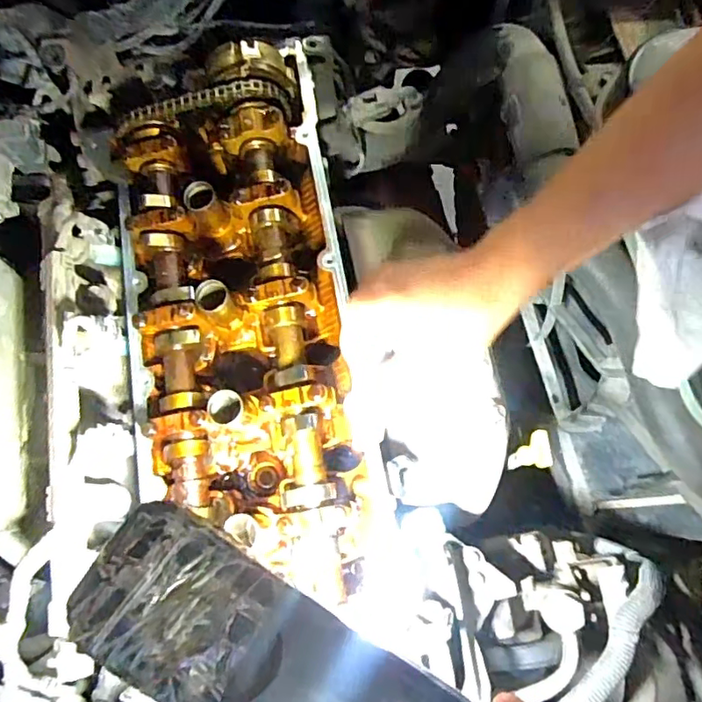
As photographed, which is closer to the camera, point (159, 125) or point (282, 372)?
point (282, 372)

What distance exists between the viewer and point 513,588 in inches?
16.76

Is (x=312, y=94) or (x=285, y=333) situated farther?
(x=312, y=94)

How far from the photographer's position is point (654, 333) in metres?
0.372

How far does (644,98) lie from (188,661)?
358mm

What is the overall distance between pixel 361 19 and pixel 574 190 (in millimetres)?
456

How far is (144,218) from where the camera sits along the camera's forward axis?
498mm

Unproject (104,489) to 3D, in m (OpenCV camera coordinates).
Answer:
(-0.202, 0.114, 0.467)

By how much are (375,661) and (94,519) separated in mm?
329

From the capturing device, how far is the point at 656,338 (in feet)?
1.218

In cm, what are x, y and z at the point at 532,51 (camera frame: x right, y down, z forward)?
(15.0, -24.7, 46.9)

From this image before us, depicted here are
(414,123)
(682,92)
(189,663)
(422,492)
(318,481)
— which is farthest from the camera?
(414,123)

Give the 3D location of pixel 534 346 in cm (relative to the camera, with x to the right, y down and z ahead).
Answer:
(20.9, -0.5, 64.6)

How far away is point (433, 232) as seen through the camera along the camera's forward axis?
57.0 centimetres

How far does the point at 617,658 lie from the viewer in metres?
0.407

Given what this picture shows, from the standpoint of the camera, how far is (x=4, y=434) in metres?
0.467

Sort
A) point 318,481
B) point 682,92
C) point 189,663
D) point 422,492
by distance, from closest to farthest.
point 189,663 → point 682,92 → point 318,481 → point 422,492

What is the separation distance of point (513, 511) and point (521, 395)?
0.157m

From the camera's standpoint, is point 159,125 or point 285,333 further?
point 159,125

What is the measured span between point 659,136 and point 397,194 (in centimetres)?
79.7

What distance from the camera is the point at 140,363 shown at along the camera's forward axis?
0.488 metres

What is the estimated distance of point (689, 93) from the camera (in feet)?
1.017

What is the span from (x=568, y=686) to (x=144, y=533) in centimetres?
35.0
